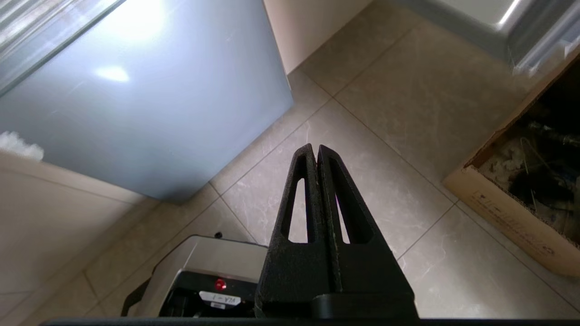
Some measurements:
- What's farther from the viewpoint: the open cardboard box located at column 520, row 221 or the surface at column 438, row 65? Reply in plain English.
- My answer is the surface at column 438, row 65.
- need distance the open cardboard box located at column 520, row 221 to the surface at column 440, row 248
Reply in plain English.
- Roughly 0.271m in a straight line.
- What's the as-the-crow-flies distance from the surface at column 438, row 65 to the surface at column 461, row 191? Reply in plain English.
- roughly 0.548m
